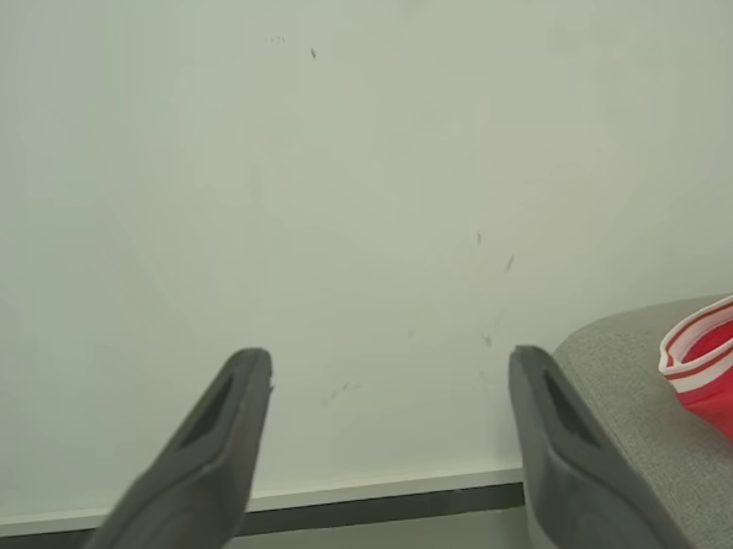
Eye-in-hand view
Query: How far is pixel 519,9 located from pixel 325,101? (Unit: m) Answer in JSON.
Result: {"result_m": 0.207}
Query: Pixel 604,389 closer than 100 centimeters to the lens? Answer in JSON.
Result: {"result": true}
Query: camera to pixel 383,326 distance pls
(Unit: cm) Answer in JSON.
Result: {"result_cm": 70.0}
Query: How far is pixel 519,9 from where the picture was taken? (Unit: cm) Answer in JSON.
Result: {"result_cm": 59.3}
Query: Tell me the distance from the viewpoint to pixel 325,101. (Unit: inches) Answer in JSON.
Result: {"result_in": 24.9}
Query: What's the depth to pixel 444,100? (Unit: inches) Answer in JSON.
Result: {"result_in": 24.5}
